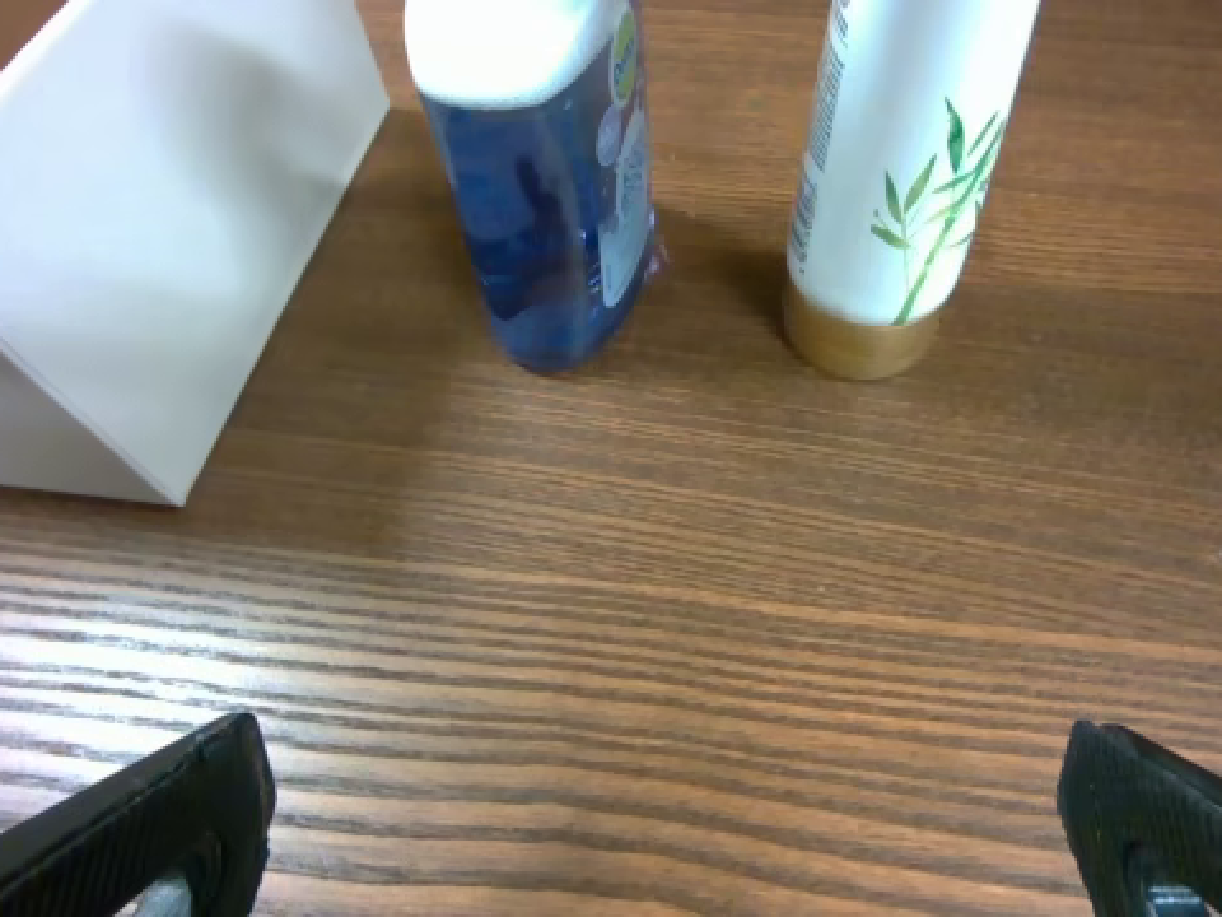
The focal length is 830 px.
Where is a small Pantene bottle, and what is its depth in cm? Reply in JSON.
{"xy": [925, 54], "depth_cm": 16.7}
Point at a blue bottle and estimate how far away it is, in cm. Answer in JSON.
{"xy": [528, 75], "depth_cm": 17.2}
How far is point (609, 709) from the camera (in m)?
0.200
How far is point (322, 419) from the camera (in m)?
0.247
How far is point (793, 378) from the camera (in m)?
0.252
